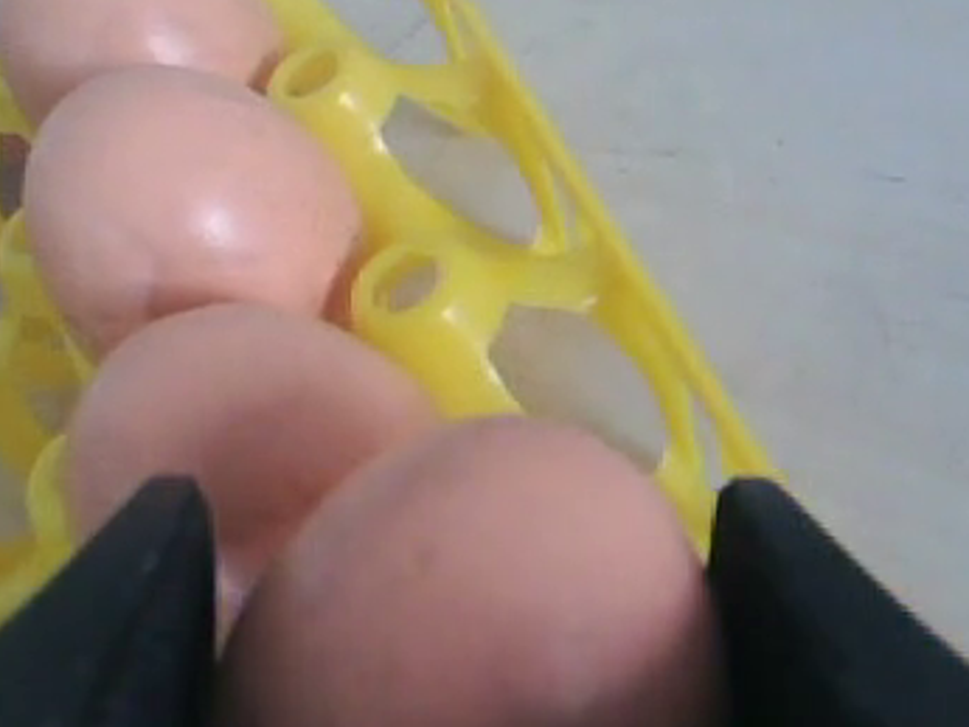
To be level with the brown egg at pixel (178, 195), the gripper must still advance 6.1 cm.
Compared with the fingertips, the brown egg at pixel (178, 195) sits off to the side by 3.5 cm left.
